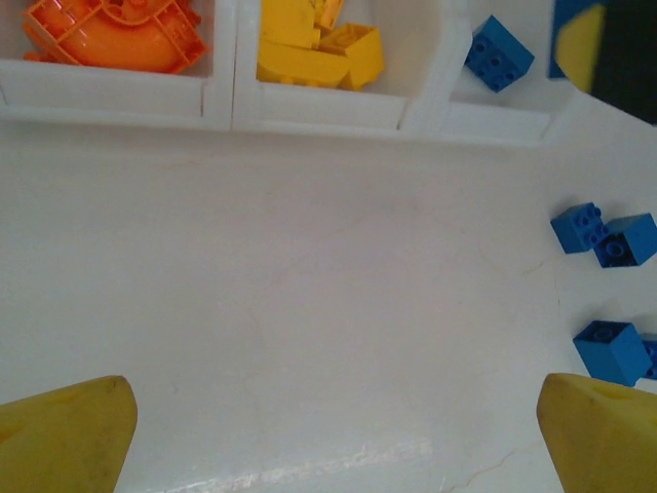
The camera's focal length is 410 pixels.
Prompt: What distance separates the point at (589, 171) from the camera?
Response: The depth is 14.2 in.

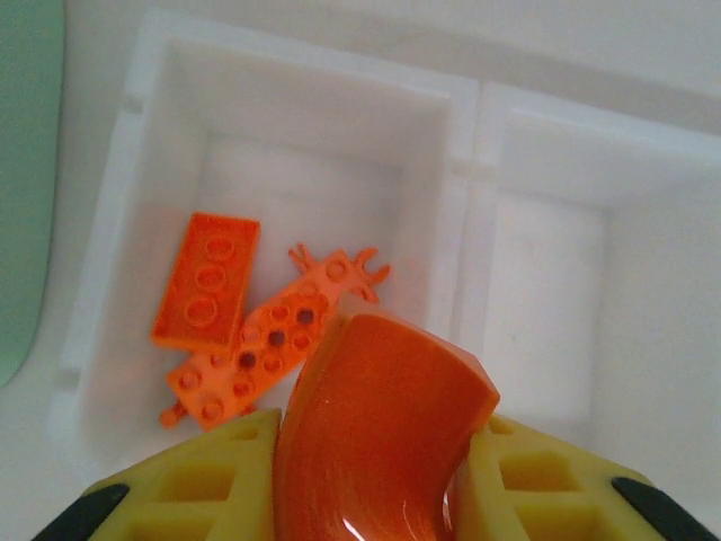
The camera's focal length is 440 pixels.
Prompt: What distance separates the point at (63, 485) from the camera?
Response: The depth is 7.8 in.

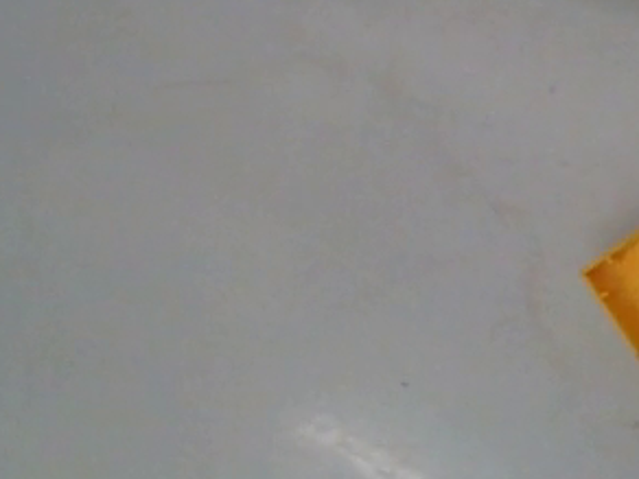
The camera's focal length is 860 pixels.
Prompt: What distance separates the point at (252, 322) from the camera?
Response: The depth is 10.1 in.

